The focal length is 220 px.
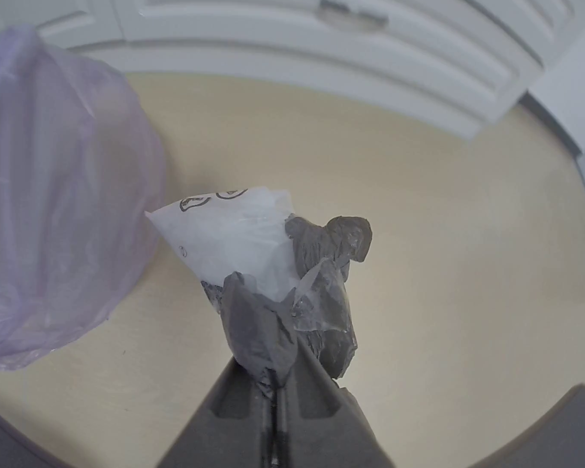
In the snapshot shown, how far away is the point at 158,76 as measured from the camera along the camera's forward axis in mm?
330

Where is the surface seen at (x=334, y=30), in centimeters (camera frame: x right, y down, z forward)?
(7.5, -31.4, 26.5)

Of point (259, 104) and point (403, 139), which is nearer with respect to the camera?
point (259, 104)

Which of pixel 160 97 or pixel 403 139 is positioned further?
pixel 403 139

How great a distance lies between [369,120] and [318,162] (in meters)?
0.16

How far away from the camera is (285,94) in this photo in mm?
368

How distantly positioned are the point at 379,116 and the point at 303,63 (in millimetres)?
184

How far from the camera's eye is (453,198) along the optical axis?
38.2 centimetres

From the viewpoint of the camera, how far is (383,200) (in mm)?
341

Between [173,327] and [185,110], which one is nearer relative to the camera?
[173,327]

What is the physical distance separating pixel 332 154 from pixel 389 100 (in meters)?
0.20

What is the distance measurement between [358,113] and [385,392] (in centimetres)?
46.2

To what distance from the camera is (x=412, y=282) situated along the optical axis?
30.9 cm

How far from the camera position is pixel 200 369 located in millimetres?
218

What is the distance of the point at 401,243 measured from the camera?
32.4cm

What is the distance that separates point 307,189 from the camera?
12.46 inches

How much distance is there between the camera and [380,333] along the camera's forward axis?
27.6 cm

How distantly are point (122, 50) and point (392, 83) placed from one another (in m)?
0.53

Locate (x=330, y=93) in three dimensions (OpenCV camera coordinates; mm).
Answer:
(81, -278, 394)

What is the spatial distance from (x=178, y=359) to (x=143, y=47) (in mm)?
514

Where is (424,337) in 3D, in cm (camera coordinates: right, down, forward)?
(19.3, 15.1, 28.8)
